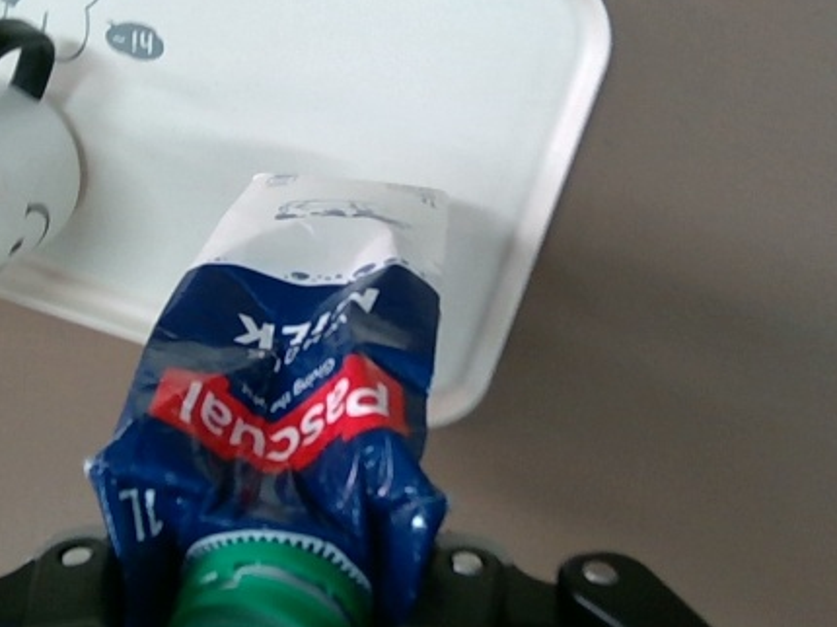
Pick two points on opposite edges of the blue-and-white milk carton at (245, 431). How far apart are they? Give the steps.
Actual span ≈ 4.6 cm
Edges: (115, 431), (427, 431)
Span in pixels = 427 − 115 = 312 px
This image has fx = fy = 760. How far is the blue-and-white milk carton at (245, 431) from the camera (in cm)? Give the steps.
Depth = focal length × actual span ÷ span in pixels = 760 × 4.6 ÷ 312 = 11.2 cm
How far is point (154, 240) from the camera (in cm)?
37.2
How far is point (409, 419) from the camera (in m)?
0.113
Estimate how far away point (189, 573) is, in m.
0.110
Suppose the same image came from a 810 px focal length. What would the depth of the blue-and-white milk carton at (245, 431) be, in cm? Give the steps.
Depth = focal length × actual span ÷ span in pixels = 810 × 4.6 ÷ 312 = 11.9 cm
